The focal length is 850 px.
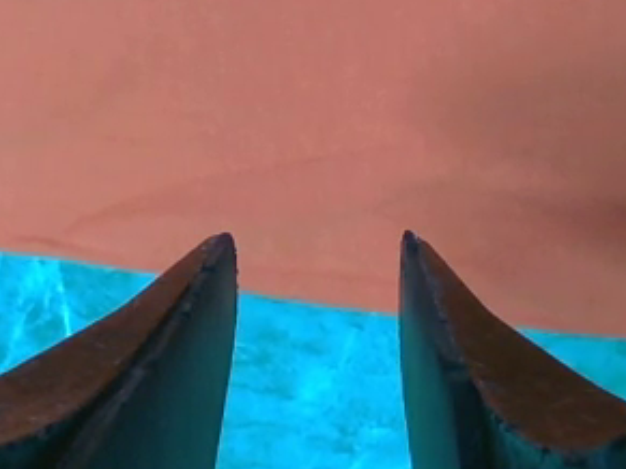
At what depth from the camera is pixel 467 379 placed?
85 millimetres

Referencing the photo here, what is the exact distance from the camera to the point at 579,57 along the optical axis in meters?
0.17

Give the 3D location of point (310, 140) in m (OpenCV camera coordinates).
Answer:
(0.000, -0.022, 0.201)

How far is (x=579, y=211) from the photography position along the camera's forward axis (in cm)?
18.1

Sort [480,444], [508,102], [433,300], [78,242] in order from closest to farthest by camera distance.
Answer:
[480,444] → [433,300] → [508,102] → [78,242]

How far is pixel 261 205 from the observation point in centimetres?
21.5

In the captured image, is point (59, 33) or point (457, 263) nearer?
point (457, 263)

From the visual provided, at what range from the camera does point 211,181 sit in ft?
0.72

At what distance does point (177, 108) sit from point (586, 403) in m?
0.15

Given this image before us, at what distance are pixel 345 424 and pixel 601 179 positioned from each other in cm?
10.1

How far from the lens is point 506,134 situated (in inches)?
7.09

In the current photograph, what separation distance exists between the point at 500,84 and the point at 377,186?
39 mm

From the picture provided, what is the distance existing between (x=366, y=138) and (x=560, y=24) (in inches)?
2.03

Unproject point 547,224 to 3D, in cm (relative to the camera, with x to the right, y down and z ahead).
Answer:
(5.2, -0.2, 18.5)

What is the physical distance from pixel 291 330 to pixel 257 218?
0.107ft

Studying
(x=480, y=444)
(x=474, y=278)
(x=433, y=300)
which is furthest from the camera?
(x=474, y=278)

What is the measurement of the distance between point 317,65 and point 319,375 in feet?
0.28

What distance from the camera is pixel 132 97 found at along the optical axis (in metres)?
0.22

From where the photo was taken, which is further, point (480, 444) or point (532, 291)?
point (532, 291)

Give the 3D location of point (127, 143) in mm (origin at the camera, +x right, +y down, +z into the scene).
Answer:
(-49, -24, 225)

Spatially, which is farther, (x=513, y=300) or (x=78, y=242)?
(x=78, y=242)

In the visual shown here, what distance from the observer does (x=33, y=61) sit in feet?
0.74

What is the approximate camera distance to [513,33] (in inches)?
6.69
